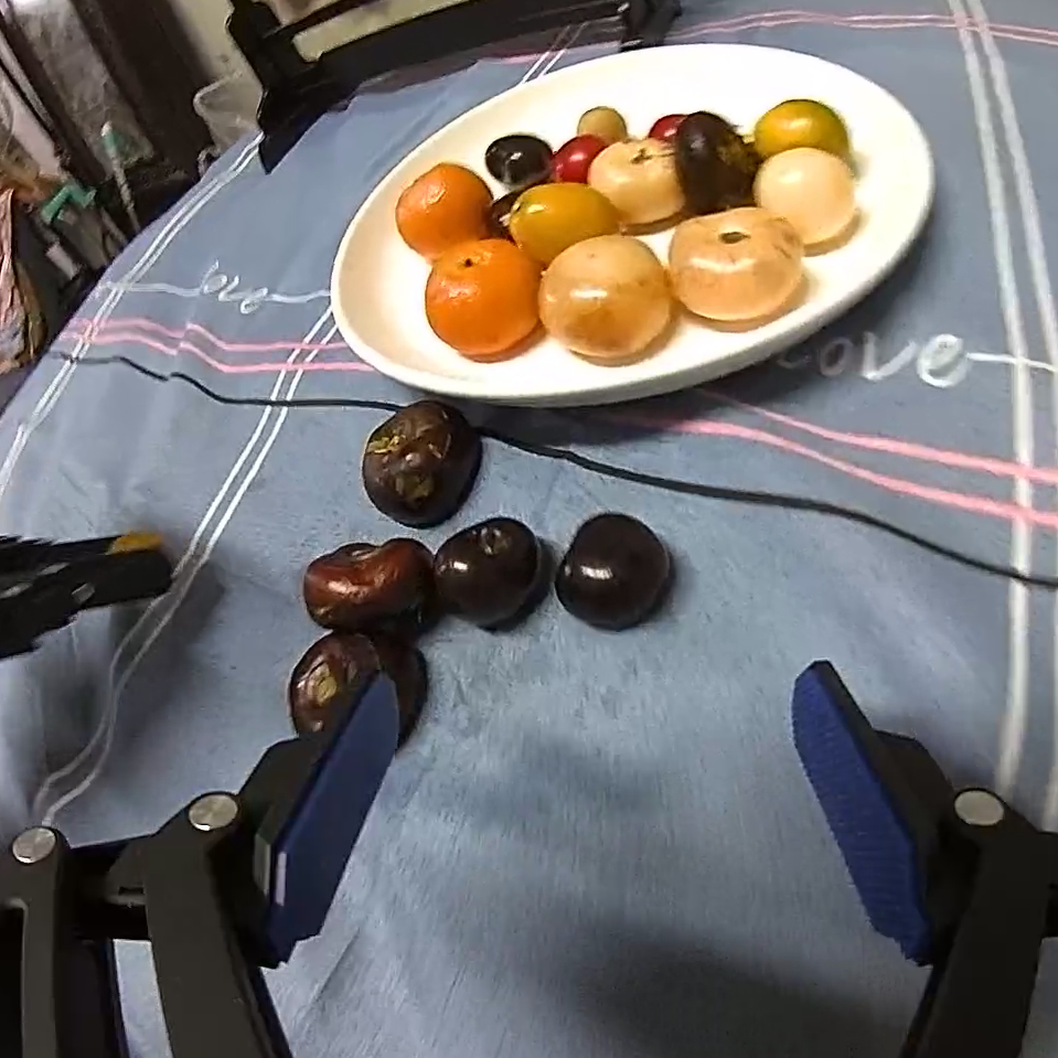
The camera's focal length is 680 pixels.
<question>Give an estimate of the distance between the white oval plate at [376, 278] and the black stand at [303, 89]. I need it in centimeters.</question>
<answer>39.8 centimeters.</answer>
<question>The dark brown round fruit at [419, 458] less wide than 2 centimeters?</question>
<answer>Nope.</answer>
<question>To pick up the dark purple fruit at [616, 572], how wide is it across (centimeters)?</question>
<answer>2.8 centimeters.</answer>
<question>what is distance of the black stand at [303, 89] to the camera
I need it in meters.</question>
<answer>0.502 meters.</answer>
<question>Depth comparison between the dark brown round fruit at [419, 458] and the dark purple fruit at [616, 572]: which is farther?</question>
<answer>The dark brown round fruit.</answer>
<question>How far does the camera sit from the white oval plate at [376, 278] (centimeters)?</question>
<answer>28.2 centimeters.</answer>
